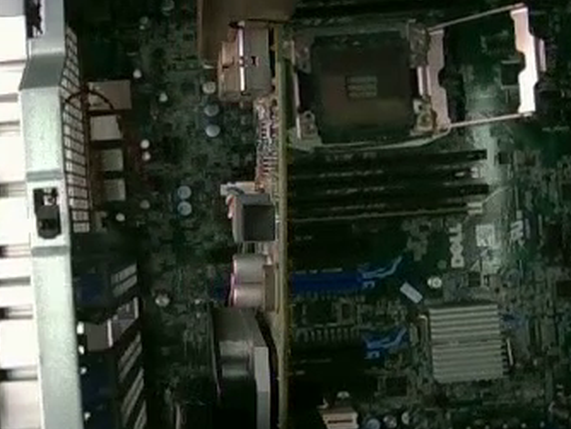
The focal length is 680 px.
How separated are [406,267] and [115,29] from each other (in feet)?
0.75

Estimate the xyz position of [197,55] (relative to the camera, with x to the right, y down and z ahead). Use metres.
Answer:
(-0.054, -0.098, 0.409)

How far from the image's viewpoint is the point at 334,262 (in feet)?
1.36

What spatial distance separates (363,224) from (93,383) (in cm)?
19.4

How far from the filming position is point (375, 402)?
0.42 m

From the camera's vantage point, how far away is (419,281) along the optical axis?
419 mm

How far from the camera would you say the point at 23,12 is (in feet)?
0.88

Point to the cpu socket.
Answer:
[359,89]

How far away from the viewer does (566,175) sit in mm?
426

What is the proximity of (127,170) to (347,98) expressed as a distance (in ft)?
0.46

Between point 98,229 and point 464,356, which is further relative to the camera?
point 464,356

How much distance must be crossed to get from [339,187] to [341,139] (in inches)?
1.14

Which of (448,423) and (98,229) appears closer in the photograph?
(98,229)

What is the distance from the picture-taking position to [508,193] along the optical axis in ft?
1.39

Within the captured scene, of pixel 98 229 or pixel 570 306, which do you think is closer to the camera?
pixel 98 229

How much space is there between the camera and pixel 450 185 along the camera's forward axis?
0.42 metres

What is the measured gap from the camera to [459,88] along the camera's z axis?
0.42m

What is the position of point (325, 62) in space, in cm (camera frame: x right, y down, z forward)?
(2.4, -9.2, 41.2)

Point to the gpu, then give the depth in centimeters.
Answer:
(245, 378), 13.9 centimeters
